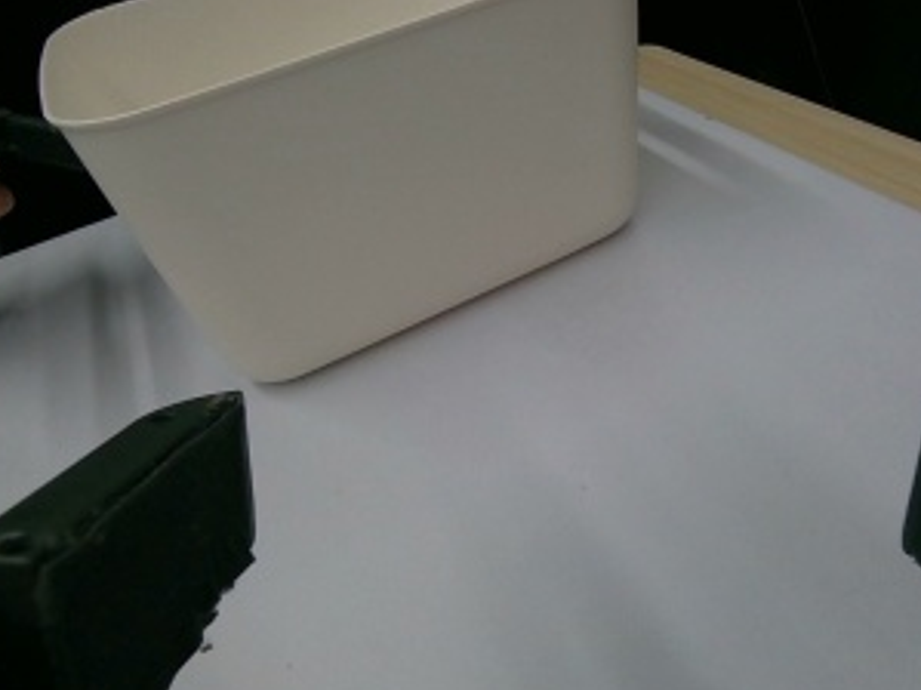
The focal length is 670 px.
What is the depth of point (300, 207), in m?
0.277
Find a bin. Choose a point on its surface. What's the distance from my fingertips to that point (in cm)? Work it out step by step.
Where the fingertips would meet: pixel (563, 402), depth ≈ 11.2 cm
Bin: pixel (352, 164), depth ≈ 27.6 cm
Forward = object depth - fingertip depth = 27.6 - 11.2 = 16.4 cm
Right of the fingertips ≈ -7.4 cm
Down from the fingertips ≈ -8.8 cm
Total distance = √(forward² + right² + down²) = √(16.4² + (-7.4)² + (-8.8)²) = 20.0 cm
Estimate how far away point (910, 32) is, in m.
1.099
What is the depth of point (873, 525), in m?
0.235
